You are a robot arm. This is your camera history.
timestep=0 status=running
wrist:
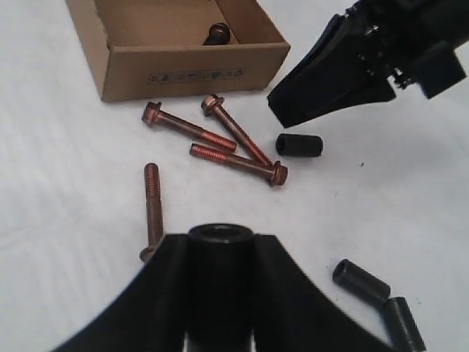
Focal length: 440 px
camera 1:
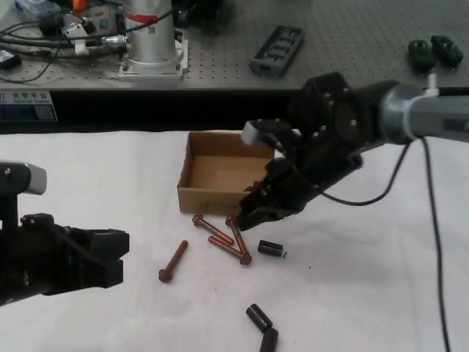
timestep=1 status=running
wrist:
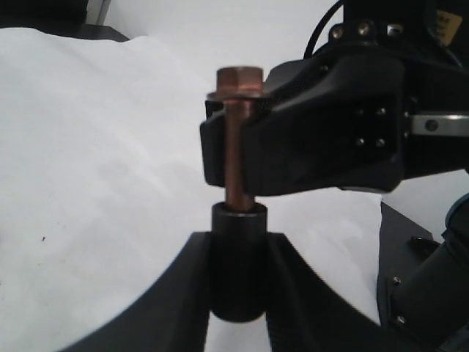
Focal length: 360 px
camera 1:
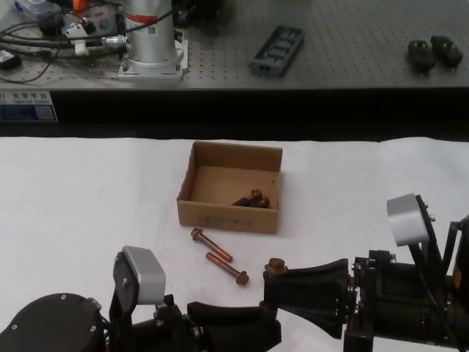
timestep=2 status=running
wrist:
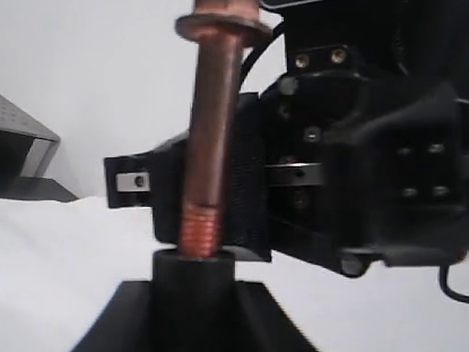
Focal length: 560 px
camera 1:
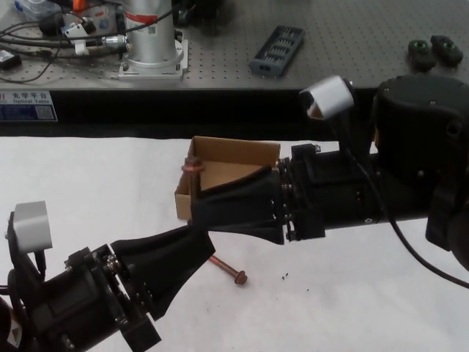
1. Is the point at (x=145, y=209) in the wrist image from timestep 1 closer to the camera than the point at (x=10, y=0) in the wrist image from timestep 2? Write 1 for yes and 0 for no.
1
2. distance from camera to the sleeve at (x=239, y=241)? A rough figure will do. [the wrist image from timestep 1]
104 mm
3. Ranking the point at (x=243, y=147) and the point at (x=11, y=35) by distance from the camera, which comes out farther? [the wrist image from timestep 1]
The point at (x=11, y=35)
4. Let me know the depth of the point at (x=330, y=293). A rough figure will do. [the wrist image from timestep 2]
752 mm
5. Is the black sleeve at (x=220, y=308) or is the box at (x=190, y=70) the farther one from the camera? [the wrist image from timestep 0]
The box
